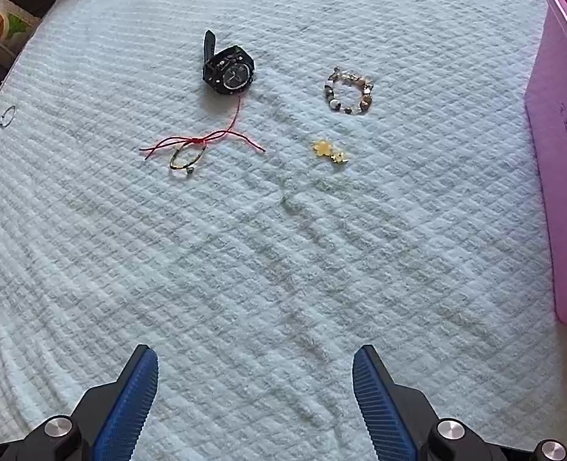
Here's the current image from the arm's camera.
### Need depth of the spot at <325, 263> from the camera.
approx. 36 centimetres

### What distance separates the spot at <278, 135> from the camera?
approx. 43 centimetres

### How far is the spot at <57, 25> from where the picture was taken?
approx. 67 centimetres

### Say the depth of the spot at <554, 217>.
approx. 32 centimetres

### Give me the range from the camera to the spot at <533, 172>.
approx. 36 centimetres

